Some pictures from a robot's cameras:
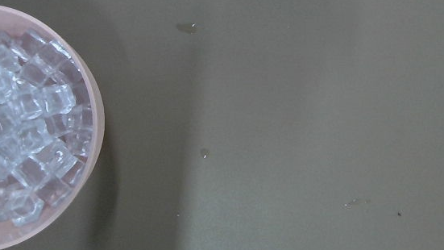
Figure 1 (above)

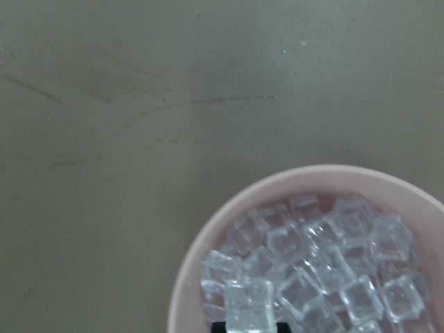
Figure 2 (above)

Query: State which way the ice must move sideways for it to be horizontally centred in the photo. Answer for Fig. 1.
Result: right
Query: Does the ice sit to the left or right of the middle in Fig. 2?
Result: right
